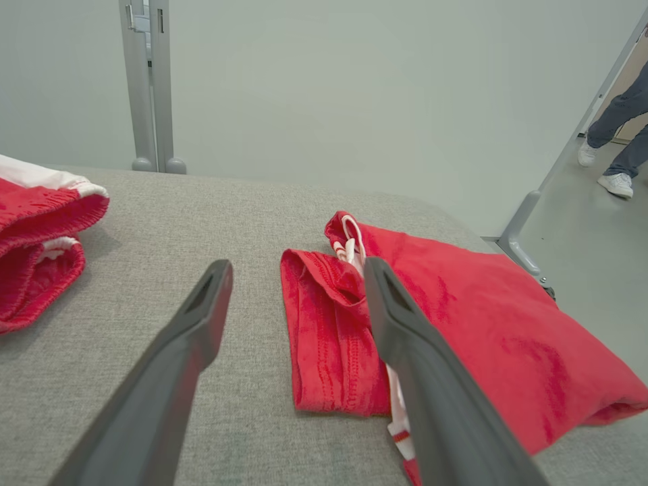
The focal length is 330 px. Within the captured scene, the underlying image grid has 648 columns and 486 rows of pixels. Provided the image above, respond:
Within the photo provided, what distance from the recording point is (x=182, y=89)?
502mm

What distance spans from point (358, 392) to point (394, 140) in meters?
0.60

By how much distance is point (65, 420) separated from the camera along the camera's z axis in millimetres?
132

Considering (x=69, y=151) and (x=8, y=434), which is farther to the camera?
(x=69, y=151)

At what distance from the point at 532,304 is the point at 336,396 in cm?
17.1

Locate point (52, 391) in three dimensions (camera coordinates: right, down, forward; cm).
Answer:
(-12.9, 7.1, 14.0)

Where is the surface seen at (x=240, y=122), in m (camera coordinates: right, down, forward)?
(-0.145, -0.210, 0.561)

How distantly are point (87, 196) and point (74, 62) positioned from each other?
41.0 cm

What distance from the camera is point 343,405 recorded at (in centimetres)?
16.8

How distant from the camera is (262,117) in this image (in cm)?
56.8

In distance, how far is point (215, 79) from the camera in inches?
20.05

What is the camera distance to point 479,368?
205mm

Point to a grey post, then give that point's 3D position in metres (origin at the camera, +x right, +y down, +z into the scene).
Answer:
(151,88), at (-0.273, -0.246, 0.490)

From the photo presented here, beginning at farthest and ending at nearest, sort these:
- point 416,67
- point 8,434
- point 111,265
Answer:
point 416,67 → point 111,265 → point 8,434

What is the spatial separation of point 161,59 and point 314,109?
10.34 inches

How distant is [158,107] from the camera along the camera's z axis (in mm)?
508

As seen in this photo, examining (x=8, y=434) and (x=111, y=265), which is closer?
(x=8, y=434)

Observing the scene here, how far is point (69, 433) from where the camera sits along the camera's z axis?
0.425ft
